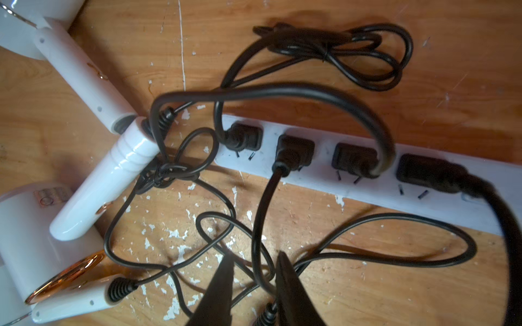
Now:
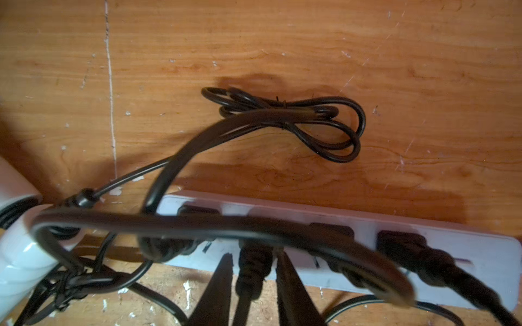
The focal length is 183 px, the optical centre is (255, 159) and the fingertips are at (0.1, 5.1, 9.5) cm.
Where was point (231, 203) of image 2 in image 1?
[272, 123]
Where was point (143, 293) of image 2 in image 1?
[205, 186]
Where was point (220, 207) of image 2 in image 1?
[262, 126]
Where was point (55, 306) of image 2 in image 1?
[154, 182]
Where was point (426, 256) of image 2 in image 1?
[439, 166]
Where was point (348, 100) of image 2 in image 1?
[396, 27]
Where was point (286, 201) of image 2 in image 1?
[319, 129]
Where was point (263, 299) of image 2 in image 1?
[292, 207]
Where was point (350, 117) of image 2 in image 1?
[396, 49]
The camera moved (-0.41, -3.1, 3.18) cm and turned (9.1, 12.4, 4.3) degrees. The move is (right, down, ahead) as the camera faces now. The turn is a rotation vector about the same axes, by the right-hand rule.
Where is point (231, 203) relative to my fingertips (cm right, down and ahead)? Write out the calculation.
Same point in image 1: (272, 123)
Lens distortion: small, but non-square pixels can throw off triangulation
Depth ≈ 12.8 cm
Right of the camera ≈ -1.6 cm
Down from the camera ≈ 2.9 cm
From the fingertips = (right, down, depth) − fingertips = (-1.6, 2.9, 12.8) − (0.1, 5.1, 9.5) = (-1.7, -2.2, 3.3) cm
If I closed now, would that point be between the fingertips? no
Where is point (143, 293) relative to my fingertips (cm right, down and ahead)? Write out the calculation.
Same point in image 1: (205, 186)
Lens distortion: small, but non-square pixels can throw off triangulation
Depth ≈ 13.4 cm
Right of the camera ≈ -8.2 cm
Down from the camera ≈ 9.2 cm
From the fingertips = (right, down, depth) − fingertips = (-8.2, 9.2, 13.4) − (0.1, 5.1, 9.5) = (-8.3, 4.1, 3.9) cm
If I closed now, would that point be between the fingertips? no
